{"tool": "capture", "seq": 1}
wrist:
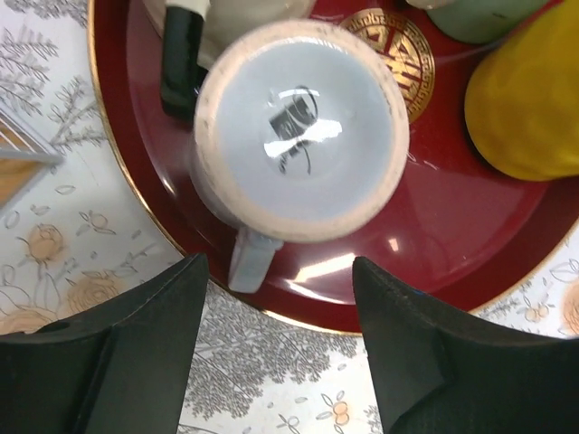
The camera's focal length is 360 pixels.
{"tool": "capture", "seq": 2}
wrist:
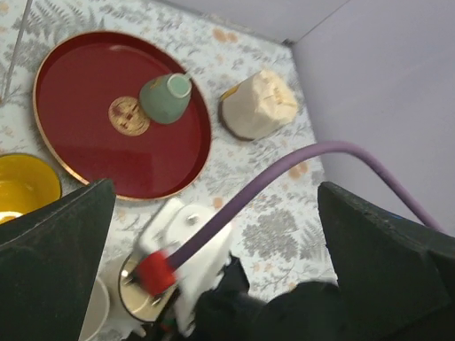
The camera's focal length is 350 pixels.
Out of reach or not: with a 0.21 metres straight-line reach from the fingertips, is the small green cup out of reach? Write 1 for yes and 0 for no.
1
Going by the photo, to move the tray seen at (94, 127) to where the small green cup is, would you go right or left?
right
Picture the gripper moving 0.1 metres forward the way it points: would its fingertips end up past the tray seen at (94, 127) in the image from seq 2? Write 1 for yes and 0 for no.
0
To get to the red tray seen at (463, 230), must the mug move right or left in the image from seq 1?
right
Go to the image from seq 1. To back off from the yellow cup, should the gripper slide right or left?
left
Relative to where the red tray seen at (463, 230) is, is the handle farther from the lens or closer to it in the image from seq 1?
closer
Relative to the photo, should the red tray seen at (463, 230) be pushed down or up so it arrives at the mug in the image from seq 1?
up
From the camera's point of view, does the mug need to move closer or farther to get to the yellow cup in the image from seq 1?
farther
